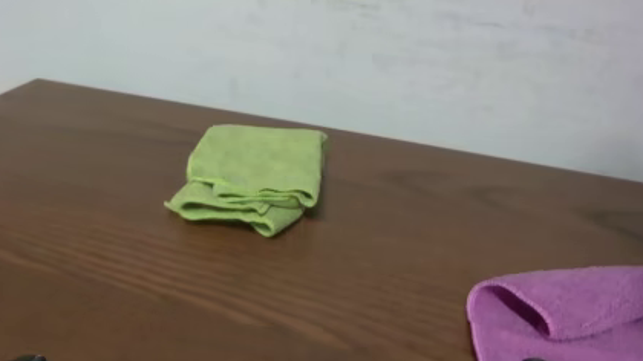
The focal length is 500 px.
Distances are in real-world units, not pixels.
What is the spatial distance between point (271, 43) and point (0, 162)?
342mm

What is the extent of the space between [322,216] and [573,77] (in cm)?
33.6

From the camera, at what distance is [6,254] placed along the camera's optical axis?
1.186ft

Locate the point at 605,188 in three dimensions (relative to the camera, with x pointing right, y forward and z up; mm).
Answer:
(307, 566, -10)

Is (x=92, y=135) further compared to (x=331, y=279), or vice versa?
(x=92, y=135)

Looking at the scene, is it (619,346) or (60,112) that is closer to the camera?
(619,346)

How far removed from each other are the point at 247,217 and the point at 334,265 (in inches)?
3.21

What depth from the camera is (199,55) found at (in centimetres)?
66.3

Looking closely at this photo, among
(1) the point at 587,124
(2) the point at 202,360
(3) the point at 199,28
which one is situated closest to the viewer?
(2) the point at 202,360

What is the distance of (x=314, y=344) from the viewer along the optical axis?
0.322 metres

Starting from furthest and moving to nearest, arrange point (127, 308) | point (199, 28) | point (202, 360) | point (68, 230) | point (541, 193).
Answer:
point (199, 28)
point (541, 193)
point (68, 230)
point (127, 308)
point (202, 360)

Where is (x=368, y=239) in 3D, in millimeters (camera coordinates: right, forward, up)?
(39, 432, -51)

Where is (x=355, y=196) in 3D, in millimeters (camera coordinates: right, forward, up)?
(33, 496, -16)

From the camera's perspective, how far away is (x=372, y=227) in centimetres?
45.0

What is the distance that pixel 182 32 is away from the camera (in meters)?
0.654

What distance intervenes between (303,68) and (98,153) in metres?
0.272

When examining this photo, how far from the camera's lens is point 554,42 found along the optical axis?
0.568 meters

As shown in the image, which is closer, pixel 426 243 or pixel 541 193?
pixel 426 243

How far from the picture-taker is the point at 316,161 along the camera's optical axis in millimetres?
459

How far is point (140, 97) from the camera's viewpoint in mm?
671

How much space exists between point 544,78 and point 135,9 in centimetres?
51.5

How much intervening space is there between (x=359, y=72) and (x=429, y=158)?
0.454 feet

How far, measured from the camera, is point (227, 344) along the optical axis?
0.312 metres
